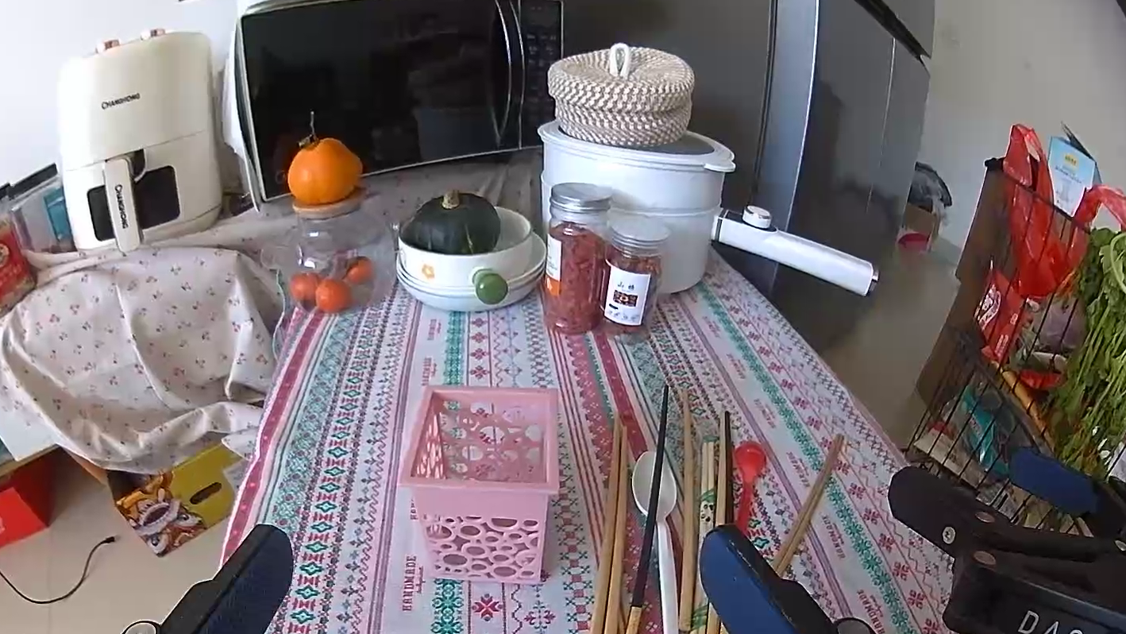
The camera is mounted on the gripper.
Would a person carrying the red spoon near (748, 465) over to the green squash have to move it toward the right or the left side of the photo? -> left
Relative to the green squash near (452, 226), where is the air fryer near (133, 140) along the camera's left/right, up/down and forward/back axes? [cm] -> 39.8 cm left; 13.2 cm up; 8.2 cm back
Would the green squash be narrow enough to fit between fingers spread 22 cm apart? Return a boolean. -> true
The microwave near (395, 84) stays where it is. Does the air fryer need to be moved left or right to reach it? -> right
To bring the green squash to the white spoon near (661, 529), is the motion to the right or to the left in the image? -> right
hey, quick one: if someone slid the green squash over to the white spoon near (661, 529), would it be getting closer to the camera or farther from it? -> closer
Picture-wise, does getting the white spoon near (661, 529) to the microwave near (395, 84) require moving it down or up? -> up
